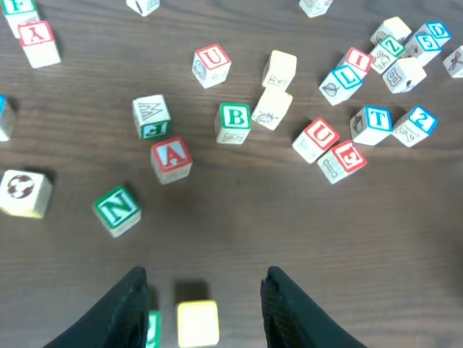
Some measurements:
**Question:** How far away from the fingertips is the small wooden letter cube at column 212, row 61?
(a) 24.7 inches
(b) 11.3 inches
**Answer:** (b) 11.3 inches

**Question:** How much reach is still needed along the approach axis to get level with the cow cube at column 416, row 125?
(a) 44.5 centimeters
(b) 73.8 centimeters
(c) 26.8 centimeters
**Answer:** (c) 26.8 centimeters

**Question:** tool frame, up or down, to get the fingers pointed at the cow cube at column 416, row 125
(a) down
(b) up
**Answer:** (a) down

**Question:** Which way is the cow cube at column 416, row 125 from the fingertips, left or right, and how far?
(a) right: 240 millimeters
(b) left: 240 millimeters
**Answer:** (a) right: 240 millimeters

